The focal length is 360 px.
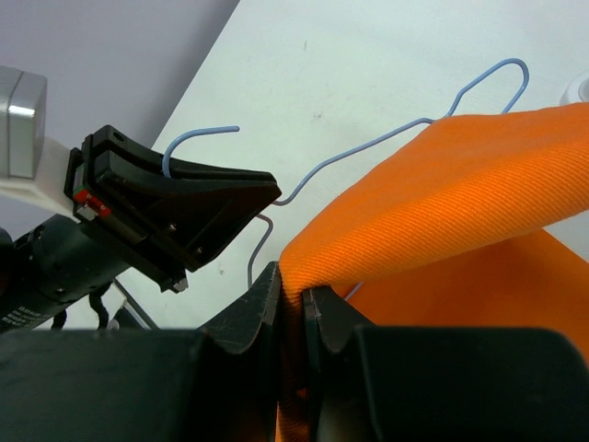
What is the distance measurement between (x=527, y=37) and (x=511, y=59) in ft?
0.111

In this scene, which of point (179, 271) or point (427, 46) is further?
point (427, 46)

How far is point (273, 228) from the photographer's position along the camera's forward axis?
0.529 metres

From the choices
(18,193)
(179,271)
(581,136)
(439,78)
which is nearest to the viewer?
(581,136)

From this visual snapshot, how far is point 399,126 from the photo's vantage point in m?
0.482

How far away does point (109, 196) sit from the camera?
20.4 cm

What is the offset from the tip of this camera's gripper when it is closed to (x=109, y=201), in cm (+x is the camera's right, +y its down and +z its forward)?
(-10.2, -3.1, 5.4)

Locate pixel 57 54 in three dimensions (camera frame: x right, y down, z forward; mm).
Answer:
(-351, -247, 538)

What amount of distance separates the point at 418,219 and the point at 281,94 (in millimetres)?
513

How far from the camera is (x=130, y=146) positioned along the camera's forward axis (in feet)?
0.771

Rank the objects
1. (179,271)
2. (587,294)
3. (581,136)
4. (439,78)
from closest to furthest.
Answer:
(581,136) < (179,271) < (587,294) < (439,78)

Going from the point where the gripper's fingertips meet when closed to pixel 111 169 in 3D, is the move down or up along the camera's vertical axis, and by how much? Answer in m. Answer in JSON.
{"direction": "up", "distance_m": 0.048}

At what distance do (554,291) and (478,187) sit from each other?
331 mm

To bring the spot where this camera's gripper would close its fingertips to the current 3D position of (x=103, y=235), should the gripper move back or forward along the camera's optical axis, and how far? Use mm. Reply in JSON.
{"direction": "forward", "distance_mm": 59}

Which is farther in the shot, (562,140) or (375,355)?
(562,140)

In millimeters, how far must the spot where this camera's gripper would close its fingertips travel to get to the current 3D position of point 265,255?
378

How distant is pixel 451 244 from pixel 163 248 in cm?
18.4

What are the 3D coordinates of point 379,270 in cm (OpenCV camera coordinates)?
(2.9, 1.6, 11.8)

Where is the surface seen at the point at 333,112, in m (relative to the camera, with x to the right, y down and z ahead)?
(0.062, -0.156, 0.531)

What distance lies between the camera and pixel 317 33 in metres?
0.579

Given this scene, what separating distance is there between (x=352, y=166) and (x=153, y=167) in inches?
12.39

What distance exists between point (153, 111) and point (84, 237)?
54.0 centimetres

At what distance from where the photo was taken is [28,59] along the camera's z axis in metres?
0.516

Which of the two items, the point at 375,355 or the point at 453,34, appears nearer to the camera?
the point at 375,355

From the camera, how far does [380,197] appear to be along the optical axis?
5.28 inches

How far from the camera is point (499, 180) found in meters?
0.111

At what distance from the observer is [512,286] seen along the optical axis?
1.223ft
